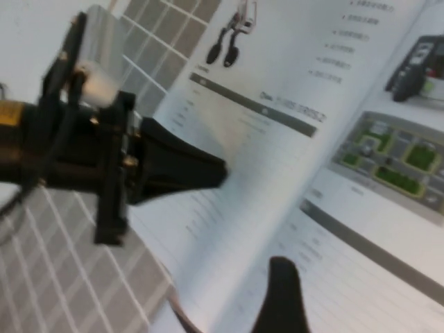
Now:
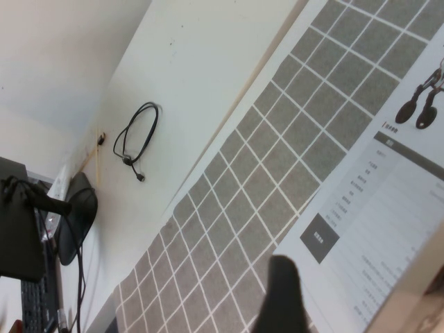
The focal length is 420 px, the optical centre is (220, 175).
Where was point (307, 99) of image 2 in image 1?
[136, 53]
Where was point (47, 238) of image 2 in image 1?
out of view
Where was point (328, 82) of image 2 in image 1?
[152, 35]
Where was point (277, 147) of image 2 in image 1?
hidden
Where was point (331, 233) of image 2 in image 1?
hidden
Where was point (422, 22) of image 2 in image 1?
out of view
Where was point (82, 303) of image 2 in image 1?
out of view
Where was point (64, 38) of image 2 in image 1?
out of view
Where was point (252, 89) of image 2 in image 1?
hidden
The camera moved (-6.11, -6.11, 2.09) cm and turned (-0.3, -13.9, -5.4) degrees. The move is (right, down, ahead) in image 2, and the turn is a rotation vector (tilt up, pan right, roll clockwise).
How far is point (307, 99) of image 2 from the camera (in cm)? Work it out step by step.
Match in image 1: (136, 53)
Lens distortion: small
Without the rotation = (136, 53) rotated by (0.3, 13.9, 5.4) degrees = (251, 50)
Parallax in x = 251 - 307 = -56 px
Pixels from centre = 251 - 220 = 31 px
Depth = (focal length * move right - pixels from centre * move ahead) / parallax = (420 * (-6.11) - 31 * 2.09) / (-56) = (-2566.2 - 64.79) / (-56) = -2630.99 / (-56) = 47.0 cm
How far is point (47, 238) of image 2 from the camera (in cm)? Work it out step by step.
Match in image 1: out of view, so can't triangulate
Depth by eye ≈ 96.1 cm
